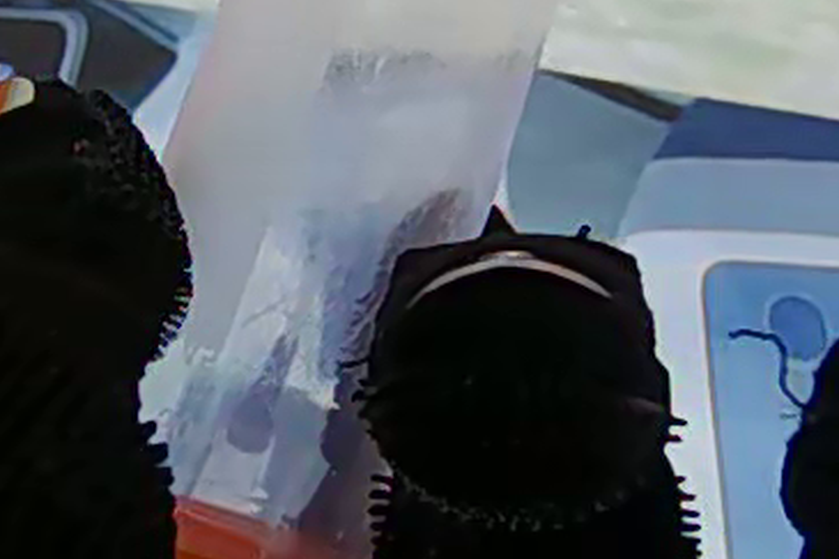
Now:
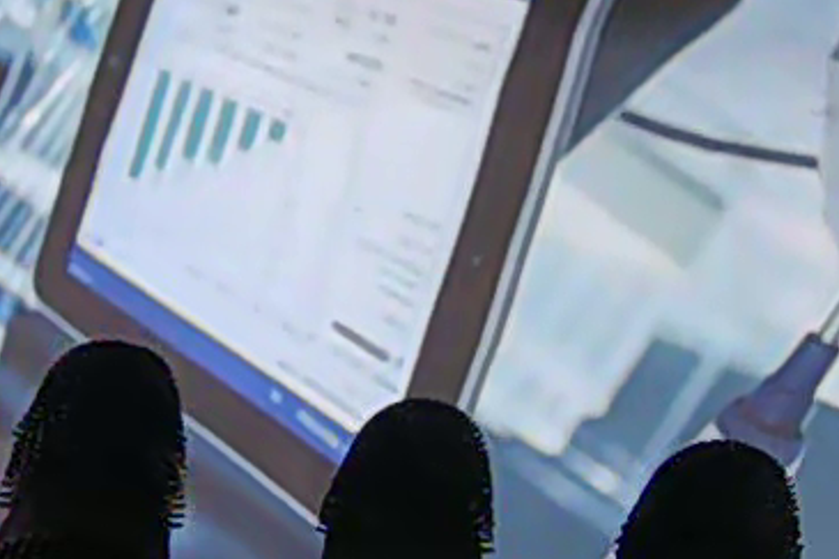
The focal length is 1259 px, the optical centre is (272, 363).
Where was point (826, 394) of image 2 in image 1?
[282, 379]
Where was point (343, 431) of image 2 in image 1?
out of view
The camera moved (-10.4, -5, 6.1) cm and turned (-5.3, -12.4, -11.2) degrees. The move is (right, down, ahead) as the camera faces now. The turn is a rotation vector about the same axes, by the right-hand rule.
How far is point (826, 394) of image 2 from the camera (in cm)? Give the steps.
Same point in image 1: (282, 379)
Lens distortion: small
With the camera's turn undone = (282, 379) rotated by (5.3, 12.4, 11.2) degrees = (566, 290)
Parallax in x = 566 - 826 = -260 px
Pixels from centre = 566 - 272 = 294 px
Depth = (focal length * move right - pixels from centre * move ahead) / parallax = (1259 * (-10.4) - 294 * 6.1) / (-260) = (-13093.6 - 1793.4) / (-260) = -14887 / (-260) = 57.3 cm
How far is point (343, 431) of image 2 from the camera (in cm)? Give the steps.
Same point in image 1: out of view, so can't triangulate
Depth by eye: about 72.3 cm
